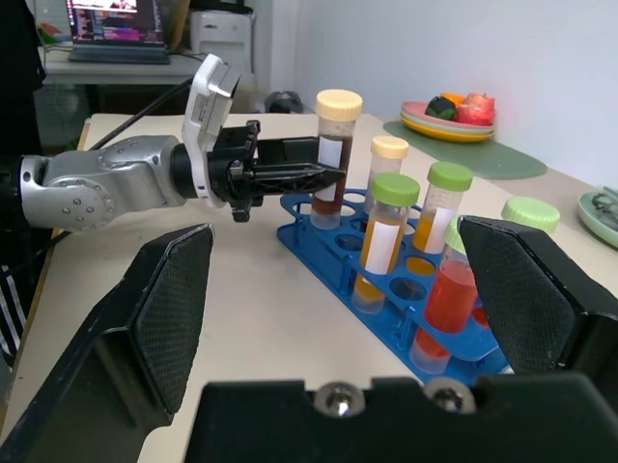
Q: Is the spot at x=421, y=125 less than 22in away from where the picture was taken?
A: no
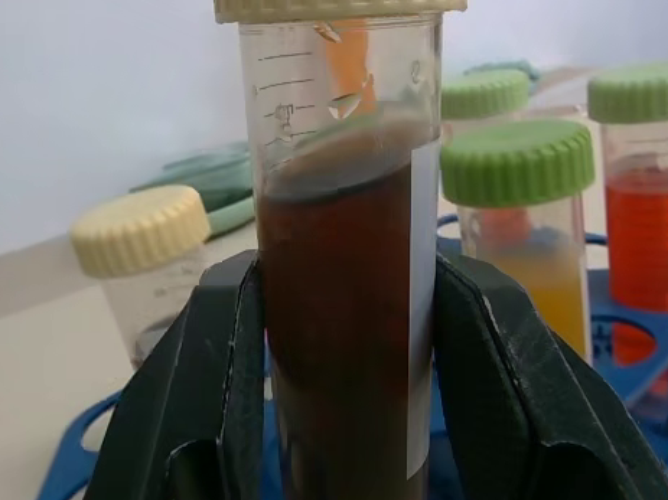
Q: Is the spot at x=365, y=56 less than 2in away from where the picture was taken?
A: no
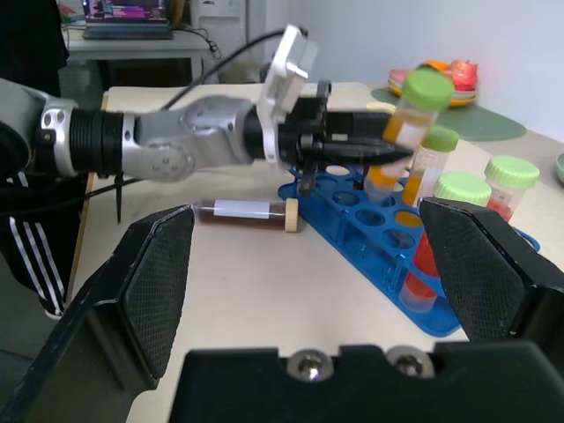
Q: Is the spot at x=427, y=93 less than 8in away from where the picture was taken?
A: no
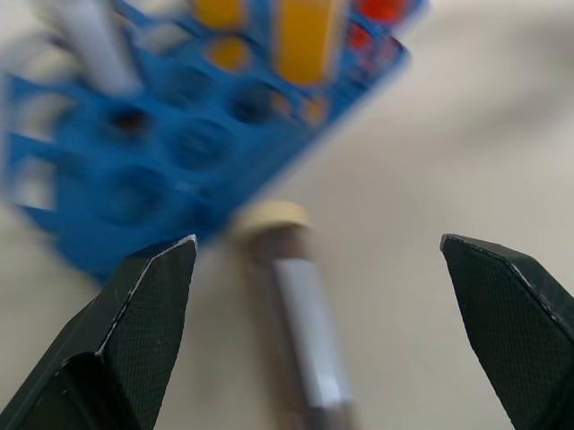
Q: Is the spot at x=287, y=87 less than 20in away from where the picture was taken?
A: yes
